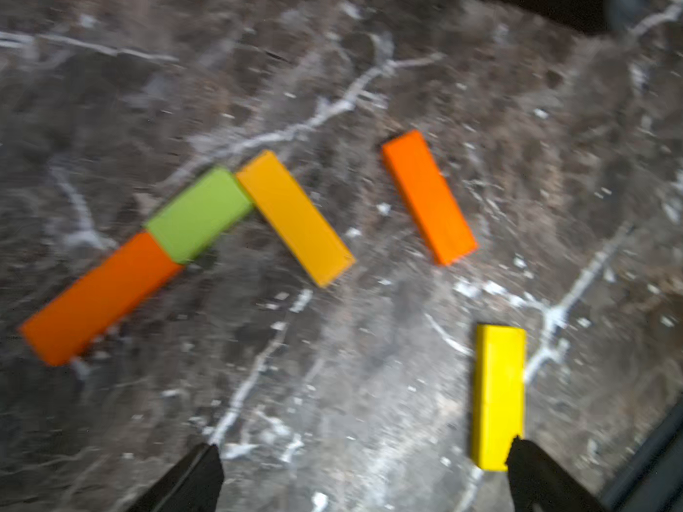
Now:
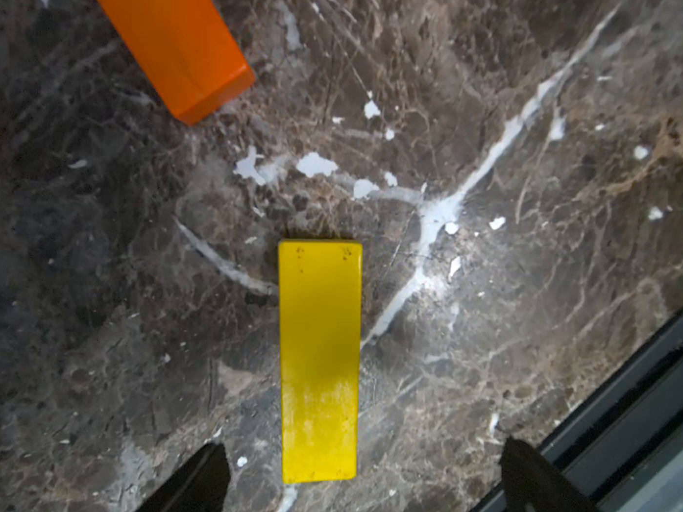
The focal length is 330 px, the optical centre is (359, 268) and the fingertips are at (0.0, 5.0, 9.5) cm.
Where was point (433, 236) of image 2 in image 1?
[551, 327]
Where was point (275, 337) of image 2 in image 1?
[469, 381]
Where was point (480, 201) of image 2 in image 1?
[574, 310]
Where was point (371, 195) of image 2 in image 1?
[519, 304]
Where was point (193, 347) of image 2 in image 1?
[426, 383]
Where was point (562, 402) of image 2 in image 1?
[631, 436]
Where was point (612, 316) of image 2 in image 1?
[653, 380]
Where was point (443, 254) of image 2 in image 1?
[557, 337]
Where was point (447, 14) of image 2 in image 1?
[553, 222]
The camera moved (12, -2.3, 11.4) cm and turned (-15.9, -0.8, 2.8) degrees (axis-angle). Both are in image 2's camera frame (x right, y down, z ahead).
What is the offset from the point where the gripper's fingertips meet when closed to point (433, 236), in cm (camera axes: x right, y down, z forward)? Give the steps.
Match in image 1: (551, 327)
Lens distortion: small
With the camera's turn undone = (551, 327) rotated by (15.9, 0.8, -2.8) degrees = (556, 225)
Parallax in x = 556 − 433 = 123 px
Pixels from centre = 556 − 359 = 197 px
Depth = (focal length × move right − pixels from centre × move ahead) ÷ parallax = (330 × 12 − 197 × 11.4) ÷ 123 = (3960 − 2245.8) ÷ 123 = 1714.2 ÷ 123 = 13.9 cm
Right of the camera = (x − centre x) × depth ÷ focal length = (433 − 359) × 13.9 ÷ 330 = 3.1 cm
Down from the camera = (y − centre y) × depth ÷ focal length = (236 − 268) × 13.9 ÷ 330 = -1.3 cm
Offset = (right, down, depth) − fingertips = (3.1, -1.3, 13.9) − (0.0, 5.0, 9.5) = (3.1, -6.3, 4.4) cm
Between the fingers? no
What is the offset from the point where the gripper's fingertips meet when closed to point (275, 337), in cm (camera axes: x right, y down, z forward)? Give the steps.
Match in image 1: (469, 381)
Lens distortion: small
With the camera's turn undone = (469, 381) rotated by (15.9, 0.8, -2.8) degrees = (471, 280)
Parallax in x = 471 − 275 = 196 px
Pixels from centre = 471 − 359 = 112 px
Depth = (focal length × move right − pixels from centre × move ahead) ÷ parallax = (330 × 12 − 112 × 11.4) ÷ 196 = (3960 − 1276.8) ÷ 196 = 2683.2 ÷ 196 = 13.7 cm
Right of the camera ≈ -3.5 cm
Down from the camera ≈ 2.7 cm
Offset = (right, down, depth) − fingertips = (-3.5, 2.7, 13.7) − (0.0, 5.0, 9.5) = (-3.5, -2.3, 4.2) cm
Between the fingers? no
